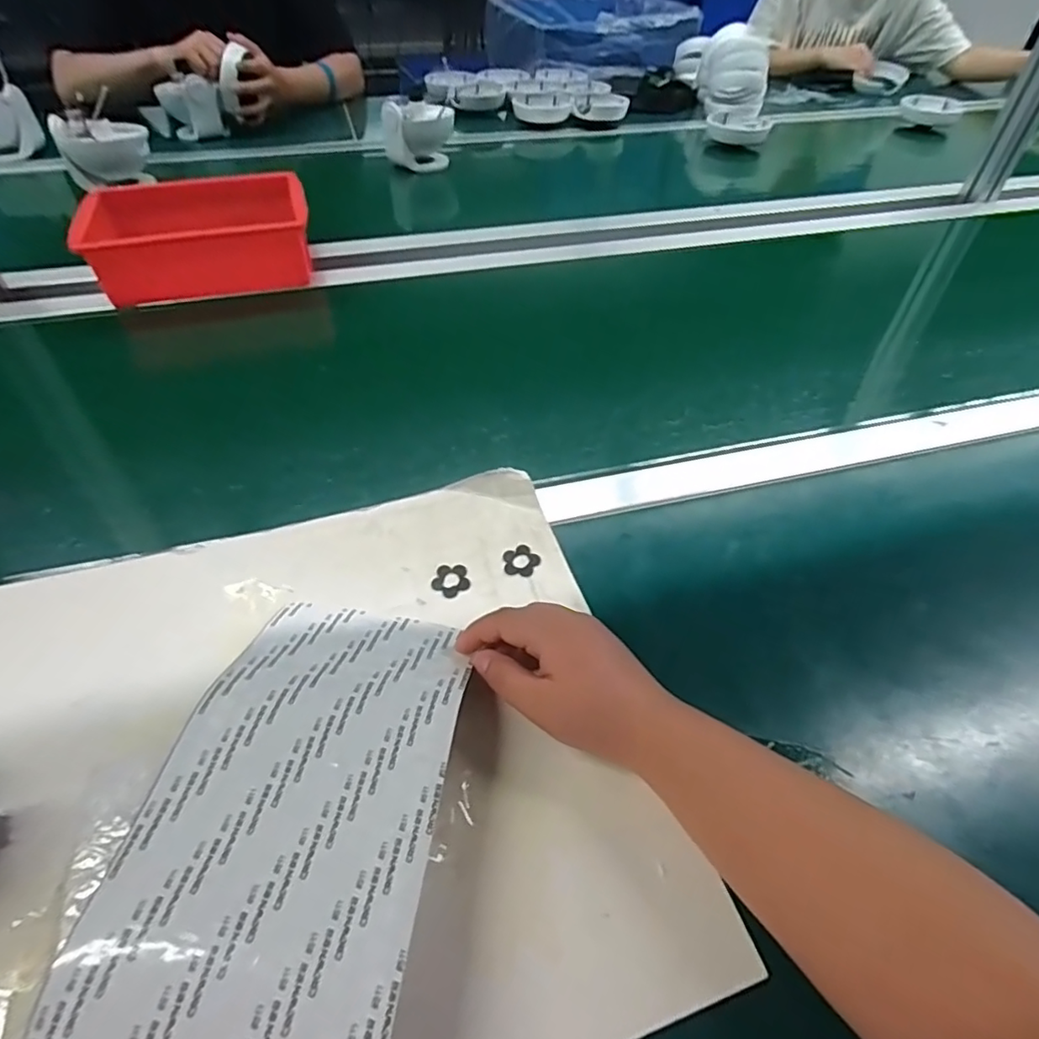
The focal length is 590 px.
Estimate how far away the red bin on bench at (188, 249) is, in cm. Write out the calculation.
Opposite edges: (68, 247), (308, 225)
Physical size: about 28.4 cm
Apparent size = sqrt((308 - 68)^2 + (247 - 225)^2) = 241 px
Distance = focal length * physical size / apparent size = 590 * 28.4 / 241 = 69.5 cm
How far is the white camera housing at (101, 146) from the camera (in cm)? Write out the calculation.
Opposite edges: (103, 87), (151, 182)
Physical size: about 15.5 cm
Apparent size = sqrt((151 - 103)^2 + (182 - 87)^2) = 106 px
Distance = focal length * physical size / apparent size = 590 * 15.5 / 106 = 86.3 cm
